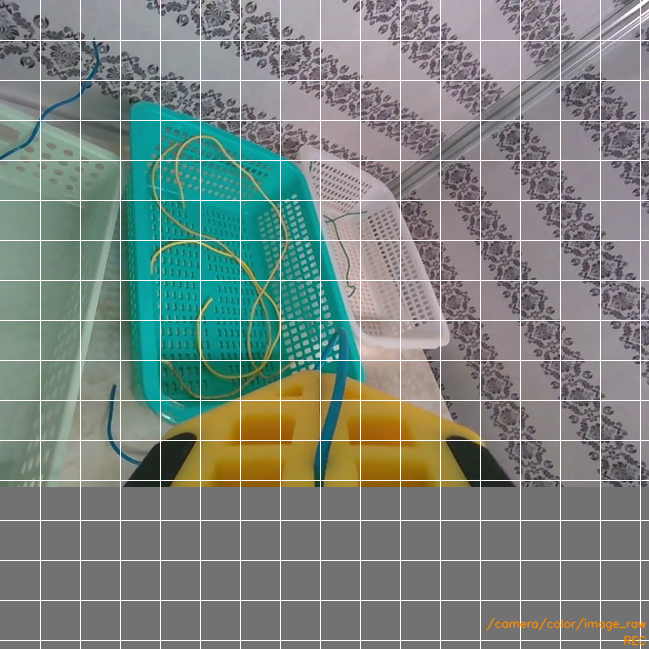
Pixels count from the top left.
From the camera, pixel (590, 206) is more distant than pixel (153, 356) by 15.3 inches.
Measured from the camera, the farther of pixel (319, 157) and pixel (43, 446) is pixel (319, 157).
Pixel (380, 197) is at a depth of 32.0 inches.
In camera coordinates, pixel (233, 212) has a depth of 24.0 inches.
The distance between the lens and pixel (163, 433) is 15.2 inches.
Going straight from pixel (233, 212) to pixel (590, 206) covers 24.2 inches.
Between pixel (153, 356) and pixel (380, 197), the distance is 23.4 inches.
